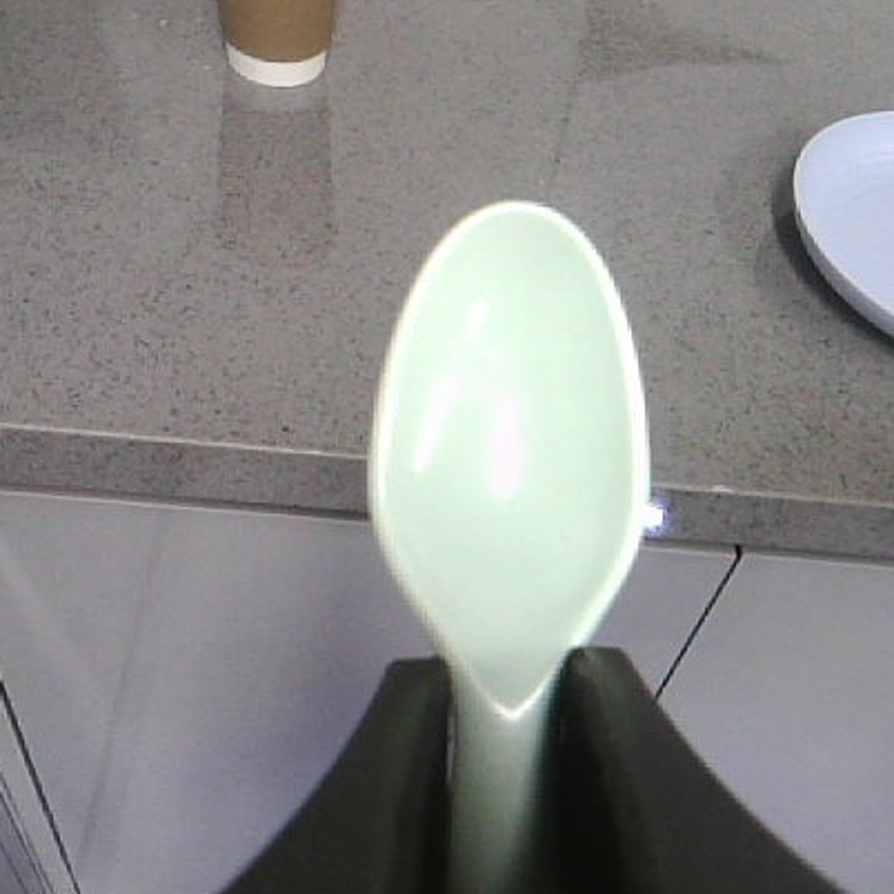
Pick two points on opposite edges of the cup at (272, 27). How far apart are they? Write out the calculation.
Physical size ≈ 6.6 cm
Edge pixels: (221, 27), (334, 27)
Size in the image = 334 - 221 = 113 px
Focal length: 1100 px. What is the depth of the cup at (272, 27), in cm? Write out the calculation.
Depth = focal length · physical size / size in the image = 1100 · 6.6 / 113 = 64.2 cm
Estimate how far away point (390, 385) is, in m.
0.137
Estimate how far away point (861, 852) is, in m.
0.879
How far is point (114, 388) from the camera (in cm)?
49.6
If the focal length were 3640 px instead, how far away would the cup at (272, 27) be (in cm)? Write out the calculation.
Depth = focal length · physical size / size in the image = 3640 · 6.6 / 113 = 212.6 cm
